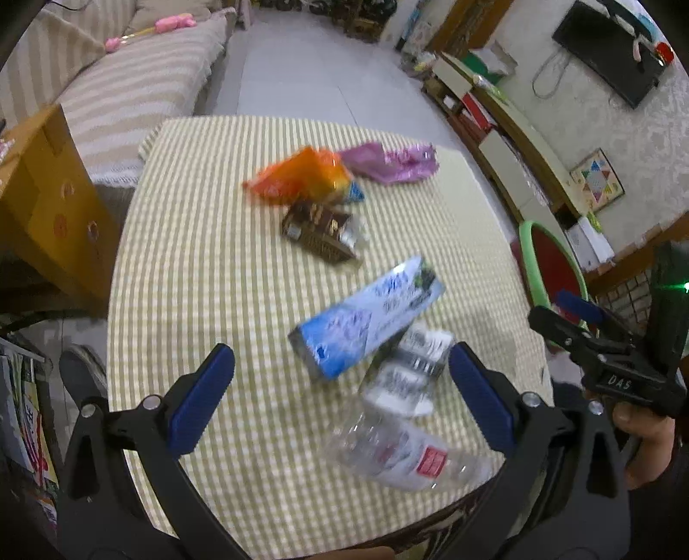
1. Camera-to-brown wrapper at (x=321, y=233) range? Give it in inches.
9.7in.
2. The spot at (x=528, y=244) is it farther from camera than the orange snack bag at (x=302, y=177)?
Yes.
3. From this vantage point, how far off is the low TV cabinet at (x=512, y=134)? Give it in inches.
43.0in.
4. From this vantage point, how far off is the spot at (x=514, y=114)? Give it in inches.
45.0in.
